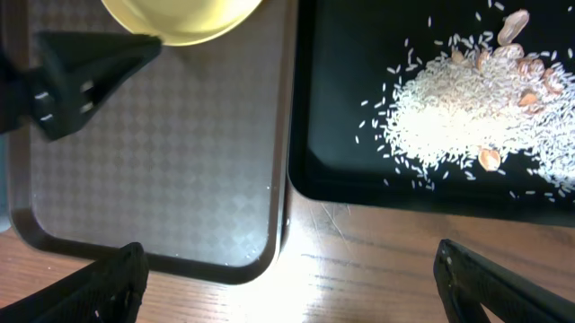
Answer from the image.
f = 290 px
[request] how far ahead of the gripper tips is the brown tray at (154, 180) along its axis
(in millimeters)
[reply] 185
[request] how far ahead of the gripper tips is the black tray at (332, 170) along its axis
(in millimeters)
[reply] 162
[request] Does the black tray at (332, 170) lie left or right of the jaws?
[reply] right
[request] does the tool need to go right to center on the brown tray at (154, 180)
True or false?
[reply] false
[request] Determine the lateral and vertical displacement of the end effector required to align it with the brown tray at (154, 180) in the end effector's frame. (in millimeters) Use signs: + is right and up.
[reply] (-133, -69)
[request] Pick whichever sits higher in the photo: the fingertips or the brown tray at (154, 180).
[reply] the brown tray at (154, 180)
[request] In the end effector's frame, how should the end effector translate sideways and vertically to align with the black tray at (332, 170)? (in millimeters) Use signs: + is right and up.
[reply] (42, -46)
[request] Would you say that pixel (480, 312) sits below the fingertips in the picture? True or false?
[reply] true
